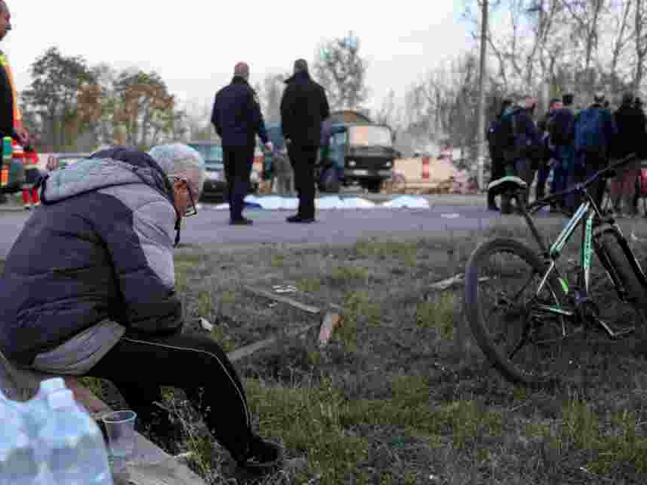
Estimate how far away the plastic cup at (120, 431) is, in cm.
253.3
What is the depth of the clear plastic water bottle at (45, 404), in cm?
164.9
